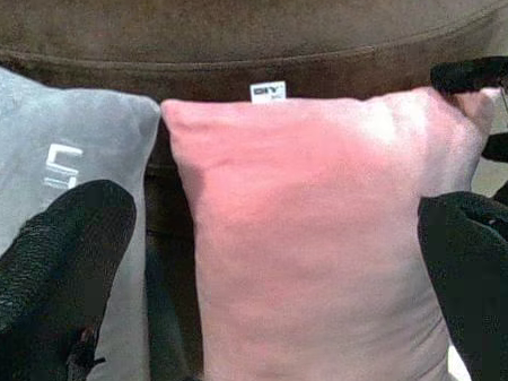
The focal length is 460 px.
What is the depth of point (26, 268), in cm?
6.6
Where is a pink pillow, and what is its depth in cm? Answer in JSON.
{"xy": [323, 326], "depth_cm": 37.1}
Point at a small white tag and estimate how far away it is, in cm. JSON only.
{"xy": [268, 92], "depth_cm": 38.4}
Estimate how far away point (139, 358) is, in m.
0.432
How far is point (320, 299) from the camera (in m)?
0.362
